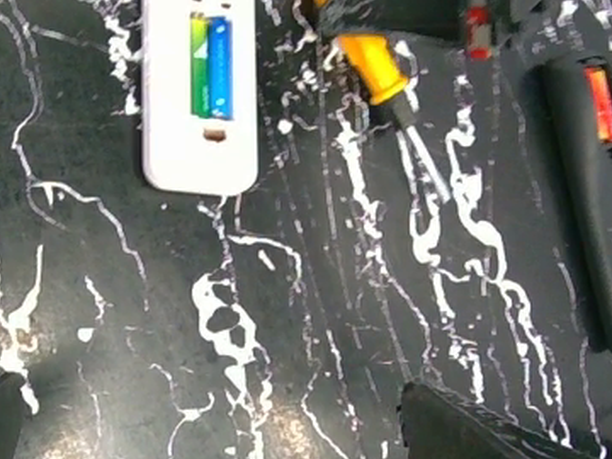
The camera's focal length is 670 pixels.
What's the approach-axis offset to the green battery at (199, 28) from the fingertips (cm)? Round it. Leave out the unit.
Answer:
18
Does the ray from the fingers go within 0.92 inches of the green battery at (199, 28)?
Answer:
Yes.
